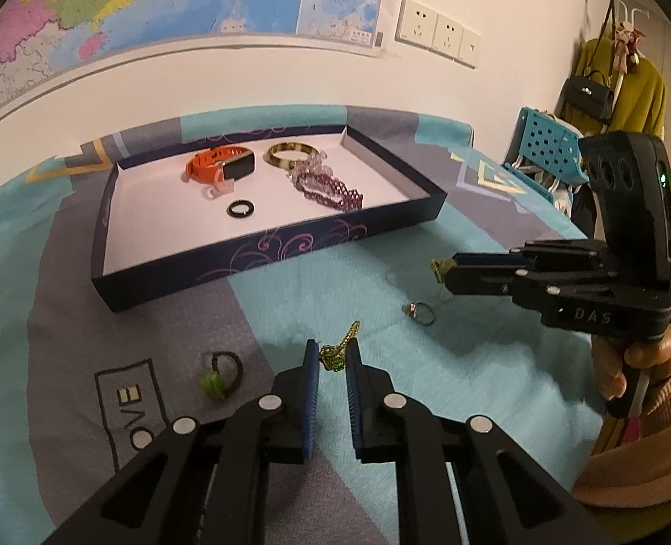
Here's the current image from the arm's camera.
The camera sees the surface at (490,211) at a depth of 32 centimeters.
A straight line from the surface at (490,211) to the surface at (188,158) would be 37 centimeters long.
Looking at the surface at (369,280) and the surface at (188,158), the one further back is the surface at (188,158).
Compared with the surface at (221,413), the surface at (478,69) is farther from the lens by 35 centimeters.
